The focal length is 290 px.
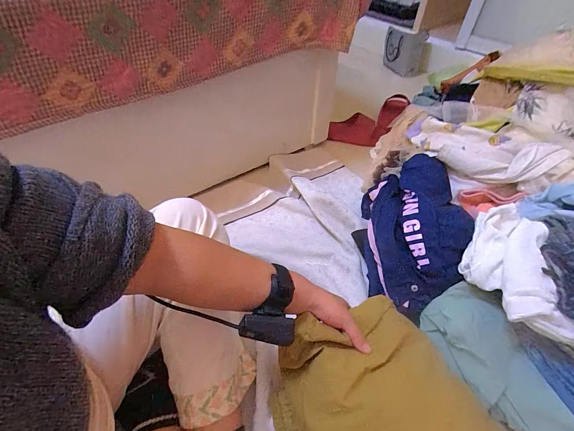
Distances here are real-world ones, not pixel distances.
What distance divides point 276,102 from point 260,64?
197mm

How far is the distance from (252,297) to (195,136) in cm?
74.1

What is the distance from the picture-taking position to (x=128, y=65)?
50.1cm

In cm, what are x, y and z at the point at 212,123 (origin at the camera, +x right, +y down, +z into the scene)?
(-23.5, -28.9, 89.8)

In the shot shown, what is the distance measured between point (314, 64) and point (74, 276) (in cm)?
71.0

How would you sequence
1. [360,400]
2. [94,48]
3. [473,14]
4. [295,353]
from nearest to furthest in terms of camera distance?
[360,400], [295,353], [94,48], [473,14]

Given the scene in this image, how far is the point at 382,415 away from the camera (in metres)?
0.361

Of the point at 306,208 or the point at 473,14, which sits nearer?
the point at 306,208

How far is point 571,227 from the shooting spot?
1.599 feet

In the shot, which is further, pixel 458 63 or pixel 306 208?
pixel 458 63

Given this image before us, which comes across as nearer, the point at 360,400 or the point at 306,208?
the point at 360,400

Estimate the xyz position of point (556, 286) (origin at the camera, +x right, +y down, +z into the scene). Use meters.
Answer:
(0.376, 0.100, 0.399)

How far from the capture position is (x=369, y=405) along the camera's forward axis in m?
0.368

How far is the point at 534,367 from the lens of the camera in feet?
1.424

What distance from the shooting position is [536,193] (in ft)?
1.918

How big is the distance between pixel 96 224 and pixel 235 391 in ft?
1.024

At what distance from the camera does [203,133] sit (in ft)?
3.081

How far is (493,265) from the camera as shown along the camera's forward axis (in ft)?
1.513

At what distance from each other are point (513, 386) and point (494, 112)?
595 mm

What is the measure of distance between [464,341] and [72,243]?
522 millimetres

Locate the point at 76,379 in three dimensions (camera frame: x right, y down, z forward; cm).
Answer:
(-16.5, 12.9, 22.4)

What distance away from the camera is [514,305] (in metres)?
0.404

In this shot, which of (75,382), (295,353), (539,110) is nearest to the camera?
(75,382)
